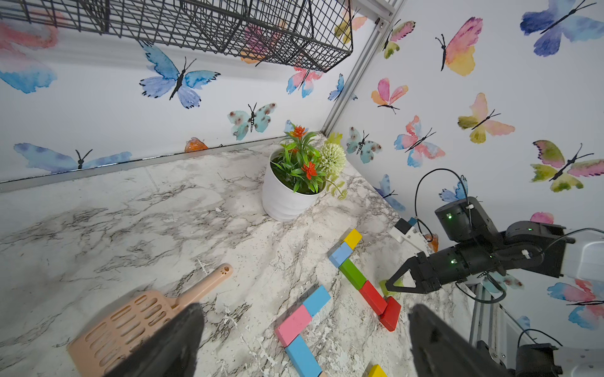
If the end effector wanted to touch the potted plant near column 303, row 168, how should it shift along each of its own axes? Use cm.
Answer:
left: 0.3cm; down: 5.0cm; forward: 29.9cm
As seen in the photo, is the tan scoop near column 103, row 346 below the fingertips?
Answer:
yes
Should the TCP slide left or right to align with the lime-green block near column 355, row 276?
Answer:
right
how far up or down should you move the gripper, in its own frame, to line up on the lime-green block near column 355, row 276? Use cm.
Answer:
down: 27.5cm
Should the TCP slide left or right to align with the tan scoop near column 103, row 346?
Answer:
left
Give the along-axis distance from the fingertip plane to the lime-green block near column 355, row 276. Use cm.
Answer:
27.1cm
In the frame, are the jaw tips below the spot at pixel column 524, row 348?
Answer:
no
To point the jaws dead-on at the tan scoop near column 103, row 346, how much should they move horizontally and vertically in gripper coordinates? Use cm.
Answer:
left: 22.9cm; down: 16.7cm
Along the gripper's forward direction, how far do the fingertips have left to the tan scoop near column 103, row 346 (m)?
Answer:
0.078m
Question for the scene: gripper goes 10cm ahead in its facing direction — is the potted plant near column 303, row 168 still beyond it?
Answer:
yes
